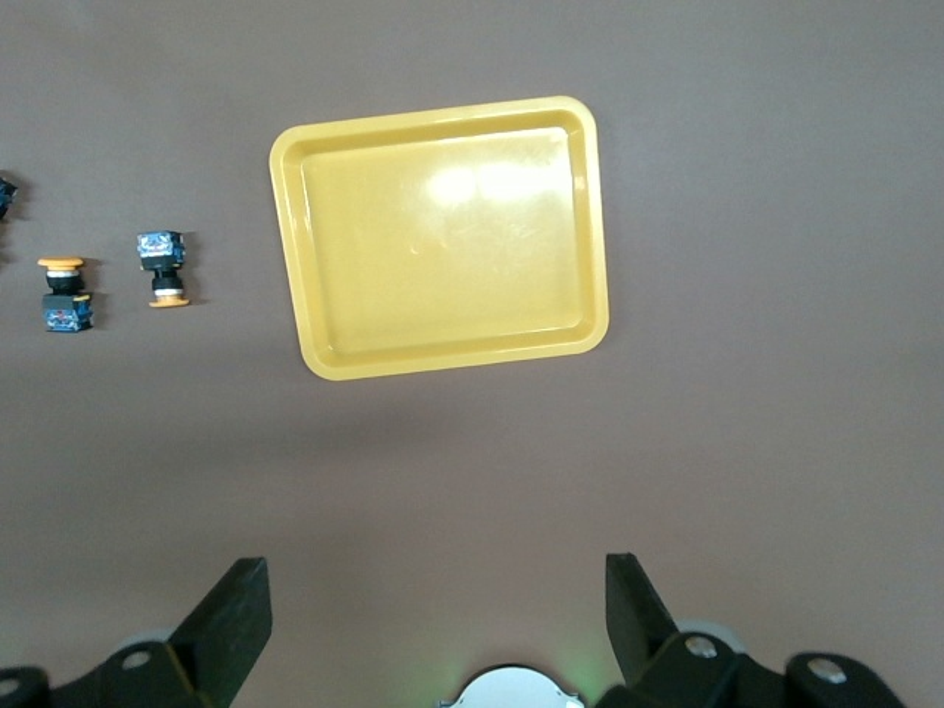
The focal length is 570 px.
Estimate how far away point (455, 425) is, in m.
0.661
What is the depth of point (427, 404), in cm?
65.6
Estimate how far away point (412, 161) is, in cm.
60.2
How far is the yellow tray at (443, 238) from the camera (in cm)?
59.9
